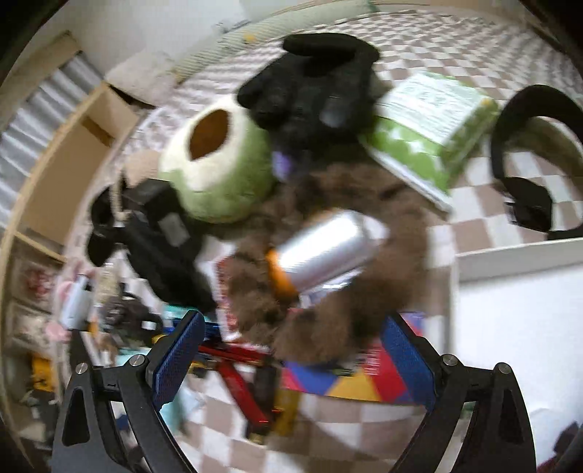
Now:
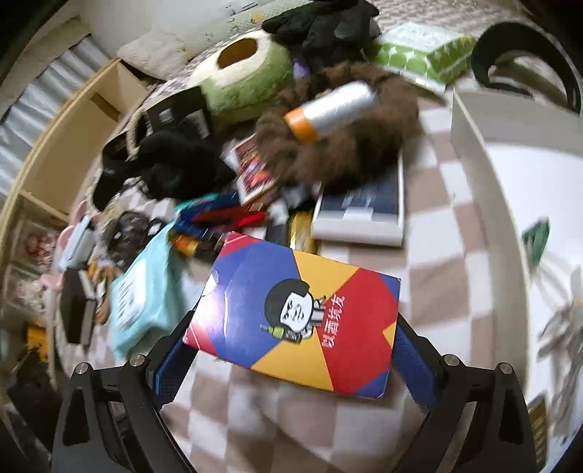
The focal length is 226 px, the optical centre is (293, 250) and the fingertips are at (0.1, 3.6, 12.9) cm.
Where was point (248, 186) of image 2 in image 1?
[229, 322]
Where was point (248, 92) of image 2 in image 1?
[221, 202]
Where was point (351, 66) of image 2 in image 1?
[345, 175]
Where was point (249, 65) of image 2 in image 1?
[221, 163]
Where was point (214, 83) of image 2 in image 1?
[185, 181]
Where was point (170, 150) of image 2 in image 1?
[147, 254]
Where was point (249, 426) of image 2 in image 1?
out of view
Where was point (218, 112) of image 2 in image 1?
[192, 216]
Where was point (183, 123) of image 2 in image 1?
[157, 228]
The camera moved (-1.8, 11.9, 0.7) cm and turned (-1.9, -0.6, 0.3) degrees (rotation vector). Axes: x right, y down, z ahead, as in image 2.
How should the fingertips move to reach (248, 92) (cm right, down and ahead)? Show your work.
Match in image 1: (221, 202)
Lens distortion: too large to triangulate
Depth ~ 20.1 cm
Right of the camera ~ -5.0 cm
Down from the camera ~ -17.5 cm
Offset = (right, down, depth) - fingertips = (-5.0, -17.5, 20.1) - (0.1, 3.6, 12.9) = (-5.1, -21.1, 7.2) cm
Between the fingers? no
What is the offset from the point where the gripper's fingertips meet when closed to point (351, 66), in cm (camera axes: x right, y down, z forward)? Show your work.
Match in image 1: (345, 175)
Lens distortion: too large to triangulate
Depth ~ 16.5 cm
Right of the camera ~ 5.8 cm
Down from the camera ~ -18.5 cm
Offset = (right, down, depth) - fingertips = (5.8, -18.5, 16.5) - (0.1, 3.6, 12.9) = (5.7, -22.1, 3.6) cm
Between the fingers? no
